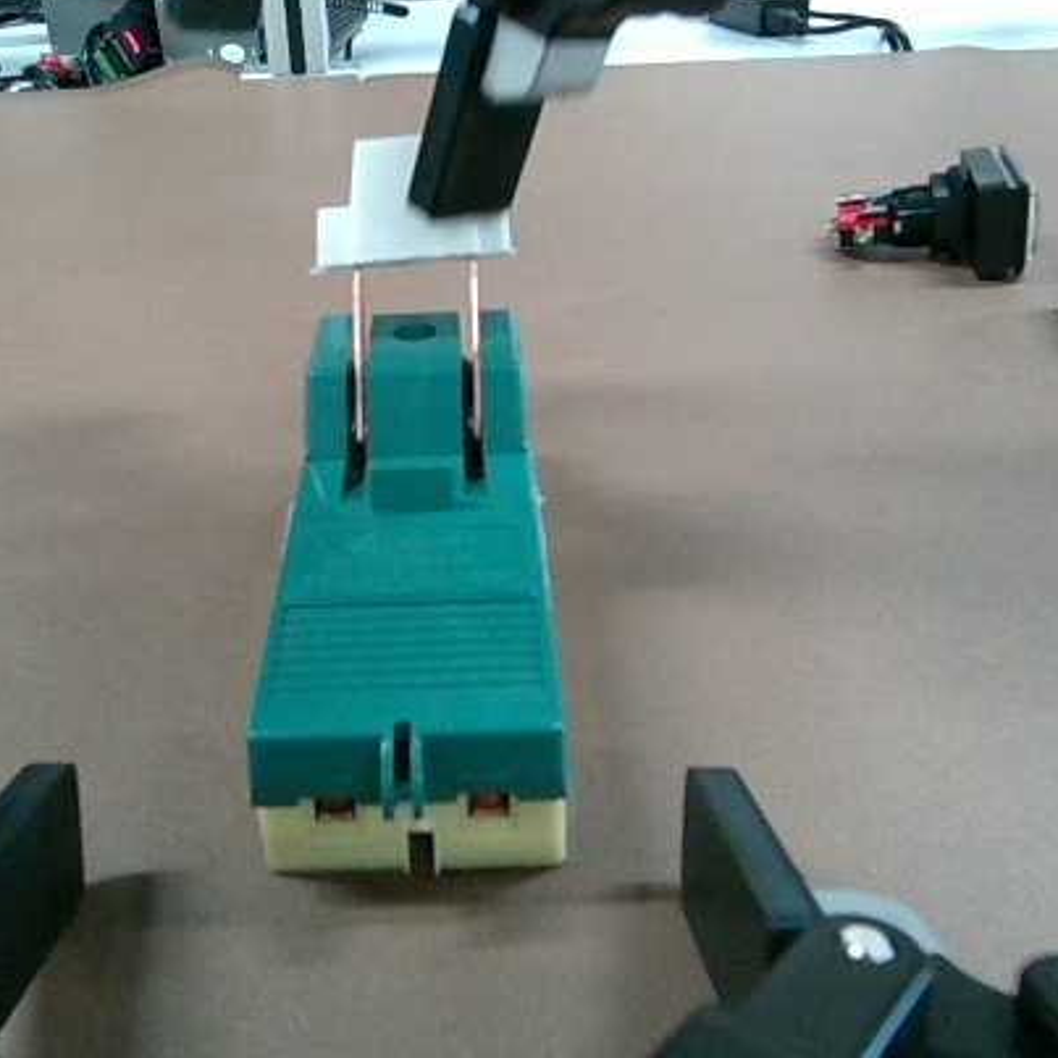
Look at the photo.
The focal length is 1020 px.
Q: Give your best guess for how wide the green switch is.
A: about 4.3 cm
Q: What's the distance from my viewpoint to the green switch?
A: about 14.9 cm
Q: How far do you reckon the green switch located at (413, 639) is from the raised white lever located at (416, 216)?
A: about 8.9 cm
